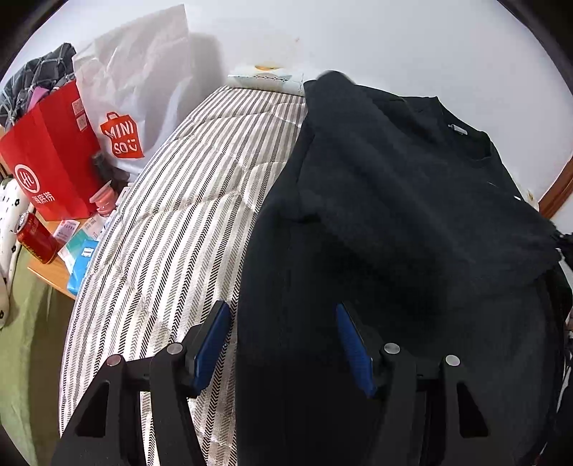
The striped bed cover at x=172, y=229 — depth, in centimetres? 14.3
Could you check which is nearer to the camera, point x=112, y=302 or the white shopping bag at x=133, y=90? point x=112, y=302
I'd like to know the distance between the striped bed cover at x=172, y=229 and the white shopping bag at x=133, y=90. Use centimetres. 26.8
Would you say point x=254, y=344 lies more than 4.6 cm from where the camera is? yes
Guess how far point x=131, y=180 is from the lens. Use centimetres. 35.1
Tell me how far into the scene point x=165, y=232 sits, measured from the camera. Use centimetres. 14.1
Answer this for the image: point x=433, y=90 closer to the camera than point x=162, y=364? no
